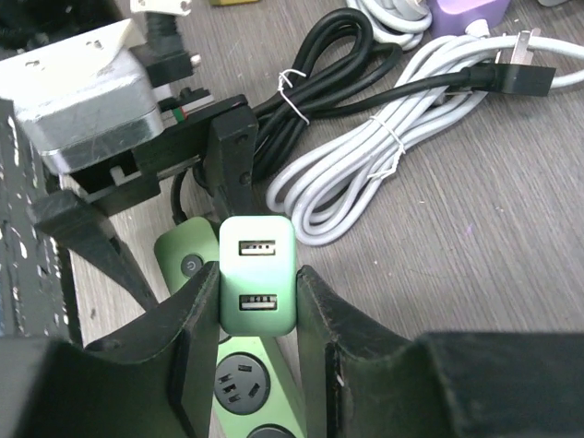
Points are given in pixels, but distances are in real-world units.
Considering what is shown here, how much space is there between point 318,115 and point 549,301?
0.618 ft

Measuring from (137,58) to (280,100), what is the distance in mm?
162

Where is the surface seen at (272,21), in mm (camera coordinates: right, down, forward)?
(-16, -160, 324)

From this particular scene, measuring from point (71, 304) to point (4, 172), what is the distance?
5.58 inches

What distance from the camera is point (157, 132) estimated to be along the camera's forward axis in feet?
0.463

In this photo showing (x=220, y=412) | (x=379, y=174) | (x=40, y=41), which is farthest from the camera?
(x=379, y=174)

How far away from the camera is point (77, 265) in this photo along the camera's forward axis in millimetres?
308

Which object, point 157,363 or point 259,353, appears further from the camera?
point 259,353

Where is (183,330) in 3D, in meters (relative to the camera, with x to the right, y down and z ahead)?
(-0.023, 0.024, 0.084)

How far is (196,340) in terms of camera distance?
0.095 metres

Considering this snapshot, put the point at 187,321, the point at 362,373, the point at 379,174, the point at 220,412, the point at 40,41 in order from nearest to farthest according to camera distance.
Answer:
the point at 362,373, the point at 187,321, the point at 40,41, the point at 220,412, the point at 379,174

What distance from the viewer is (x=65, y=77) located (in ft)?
0.383

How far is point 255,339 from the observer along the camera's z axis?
0.805 feet

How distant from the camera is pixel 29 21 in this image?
0.171m

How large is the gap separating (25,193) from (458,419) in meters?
0.388

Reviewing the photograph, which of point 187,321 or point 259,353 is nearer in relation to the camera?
point 187,321

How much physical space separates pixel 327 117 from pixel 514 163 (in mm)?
126

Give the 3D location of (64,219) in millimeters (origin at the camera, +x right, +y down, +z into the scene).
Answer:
(-101, 0, 170)

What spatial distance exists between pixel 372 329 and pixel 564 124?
0.259 metres

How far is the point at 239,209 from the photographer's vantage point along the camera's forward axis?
0.768 ft

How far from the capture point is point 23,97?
0.380ft

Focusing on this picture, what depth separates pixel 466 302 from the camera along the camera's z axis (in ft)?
0.841
